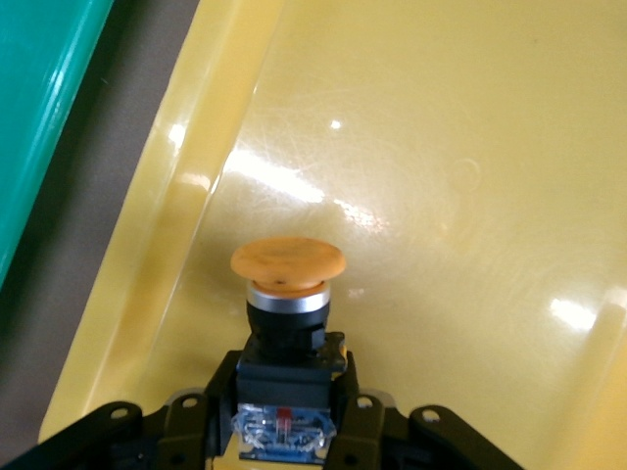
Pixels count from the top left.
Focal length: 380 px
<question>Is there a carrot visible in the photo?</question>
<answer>No, there is none.</answer>
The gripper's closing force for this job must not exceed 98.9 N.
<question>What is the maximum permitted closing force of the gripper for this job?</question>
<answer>The maximum permitted closing force is 98.9 N.</answer>
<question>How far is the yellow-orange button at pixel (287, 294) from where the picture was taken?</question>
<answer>About 13 centimeters</answer>
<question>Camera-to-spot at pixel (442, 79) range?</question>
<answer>About 18 centimeters</answer>
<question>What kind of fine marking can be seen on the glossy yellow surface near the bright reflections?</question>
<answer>Fine, thin scratches</answer>
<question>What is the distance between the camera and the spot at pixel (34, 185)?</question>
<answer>About 15 centimeters</answer>
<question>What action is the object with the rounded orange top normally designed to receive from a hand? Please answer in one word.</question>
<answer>Pressing</answer>
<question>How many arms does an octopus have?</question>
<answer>An octopus has eight arms.</answer>
